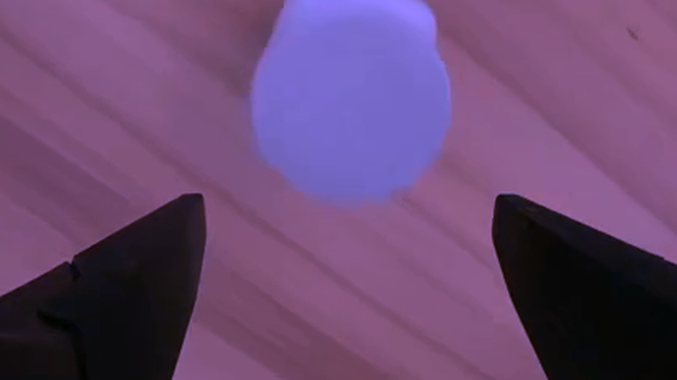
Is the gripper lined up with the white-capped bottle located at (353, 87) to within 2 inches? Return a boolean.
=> True
